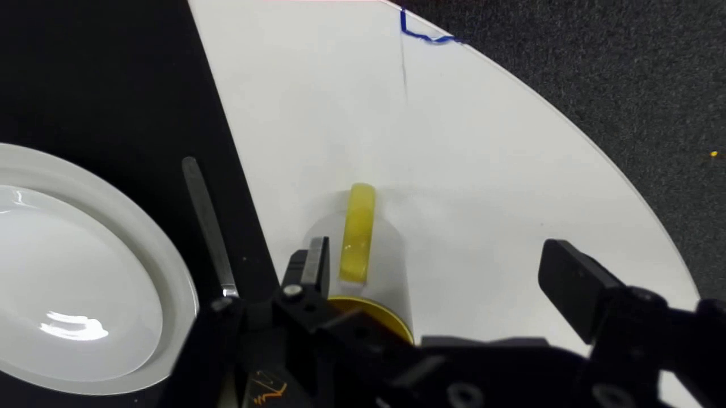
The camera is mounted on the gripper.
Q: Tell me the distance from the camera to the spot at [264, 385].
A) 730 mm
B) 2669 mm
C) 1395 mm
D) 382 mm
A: D)
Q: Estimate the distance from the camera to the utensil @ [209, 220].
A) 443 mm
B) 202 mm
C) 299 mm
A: C)
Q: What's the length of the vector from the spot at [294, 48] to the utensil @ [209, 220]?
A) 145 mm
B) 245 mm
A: A)
